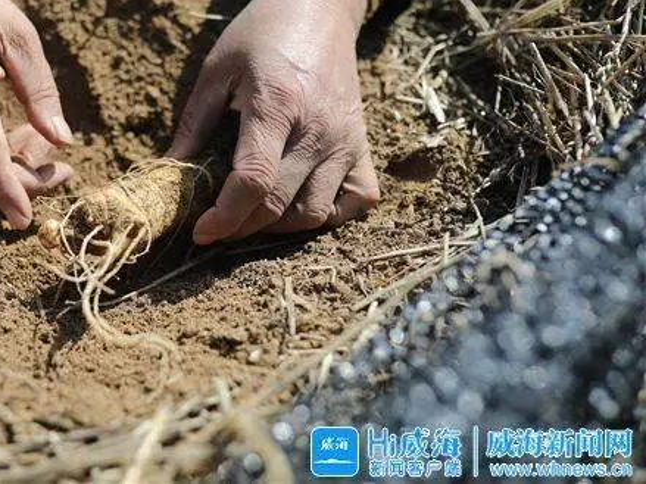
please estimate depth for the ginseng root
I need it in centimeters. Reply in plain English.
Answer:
The camera sees the ginseng root at a depth of 64.9 centimeters.
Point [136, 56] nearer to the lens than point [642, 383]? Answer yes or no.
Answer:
No.
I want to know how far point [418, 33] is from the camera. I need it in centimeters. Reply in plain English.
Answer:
The camera sees point [418, 33] at a depth of 77.2 centimeters.
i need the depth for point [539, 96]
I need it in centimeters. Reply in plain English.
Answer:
From where the picture was taken, point [539, 96] is about 68.7 centimeters away.
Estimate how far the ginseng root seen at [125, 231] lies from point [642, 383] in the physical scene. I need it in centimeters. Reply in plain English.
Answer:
The actual distance between point [642, 383] and the ginseng root seen at [125, 231] is close to 23.4 centimeters.
